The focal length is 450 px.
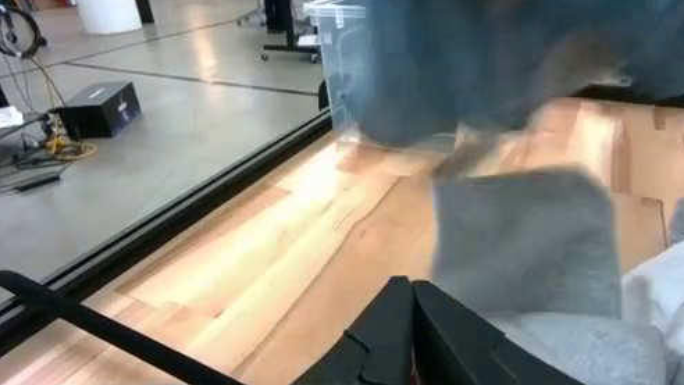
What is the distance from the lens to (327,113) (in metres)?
0.578

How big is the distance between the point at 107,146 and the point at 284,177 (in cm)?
273.4

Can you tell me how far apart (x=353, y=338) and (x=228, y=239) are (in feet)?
1.022

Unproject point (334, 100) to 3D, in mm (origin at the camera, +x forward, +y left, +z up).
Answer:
(510, 8, 101)

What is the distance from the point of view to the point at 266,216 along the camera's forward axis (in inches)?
15.69

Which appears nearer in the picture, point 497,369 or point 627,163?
point 497,369

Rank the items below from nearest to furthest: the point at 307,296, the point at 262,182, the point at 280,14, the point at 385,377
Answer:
the point at 385,377
the point at 307,296
the point at 262,182
the point at 280,14

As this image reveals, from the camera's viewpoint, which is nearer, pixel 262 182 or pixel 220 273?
pixel 220 273

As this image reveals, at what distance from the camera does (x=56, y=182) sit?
8.012ft

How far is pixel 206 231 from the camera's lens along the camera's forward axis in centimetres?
38.3

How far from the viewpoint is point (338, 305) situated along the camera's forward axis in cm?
29.4

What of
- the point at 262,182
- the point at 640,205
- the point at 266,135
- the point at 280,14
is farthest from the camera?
the point at 280,14

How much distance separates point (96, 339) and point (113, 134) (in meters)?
3.016

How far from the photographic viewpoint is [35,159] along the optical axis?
273.8 cm

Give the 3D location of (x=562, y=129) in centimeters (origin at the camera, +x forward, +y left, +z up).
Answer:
(53.1, -26.6, 7.5)

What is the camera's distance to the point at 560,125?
1.771 ft

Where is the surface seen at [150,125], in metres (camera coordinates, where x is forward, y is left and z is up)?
(3.091, 1.266, 0.438)

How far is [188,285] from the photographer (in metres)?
0.322

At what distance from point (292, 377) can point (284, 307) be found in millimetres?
57

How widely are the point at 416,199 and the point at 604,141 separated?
0.833ft

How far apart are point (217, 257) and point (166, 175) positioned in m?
2.245

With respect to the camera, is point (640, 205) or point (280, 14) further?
point (280, 14)

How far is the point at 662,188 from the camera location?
1.292ft
